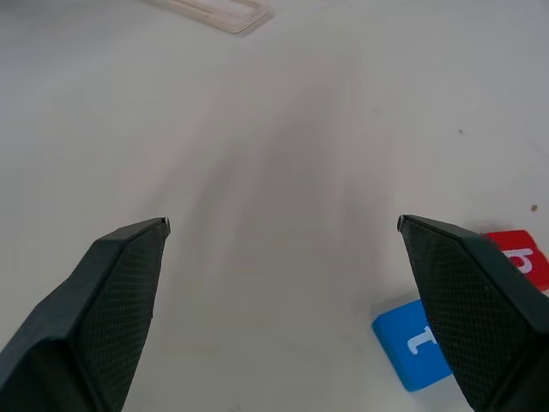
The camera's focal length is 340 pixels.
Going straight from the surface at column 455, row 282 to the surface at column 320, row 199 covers 12.2 centimeters.
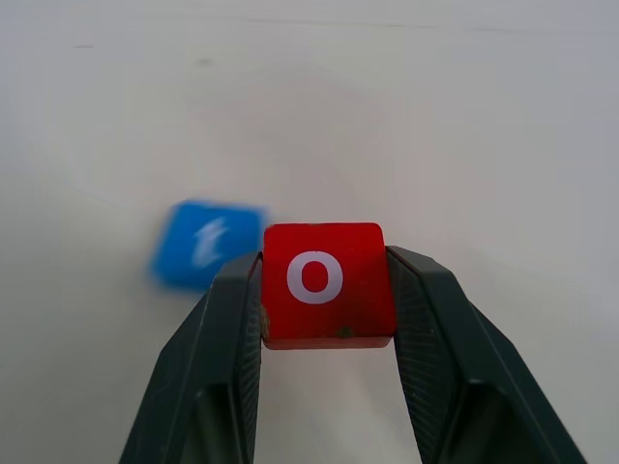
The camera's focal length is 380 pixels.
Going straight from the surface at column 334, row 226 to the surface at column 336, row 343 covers 3.0 centimeters.
